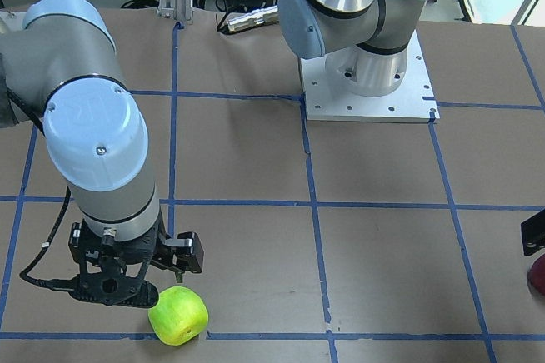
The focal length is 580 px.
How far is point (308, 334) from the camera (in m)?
0.86
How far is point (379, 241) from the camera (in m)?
0.95
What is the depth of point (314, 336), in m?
0.86
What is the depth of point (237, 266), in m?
0.91
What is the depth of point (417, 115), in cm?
108.6
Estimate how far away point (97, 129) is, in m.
0.43
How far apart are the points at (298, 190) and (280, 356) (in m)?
0.30
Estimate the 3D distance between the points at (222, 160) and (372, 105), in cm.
30.8
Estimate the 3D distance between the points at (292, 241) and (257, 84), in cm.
34.3
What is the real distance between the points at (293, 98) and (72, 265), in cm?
52.1
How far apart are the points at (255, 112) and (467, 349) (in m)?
0.55
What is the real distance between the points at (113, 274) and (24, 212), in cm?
45.1
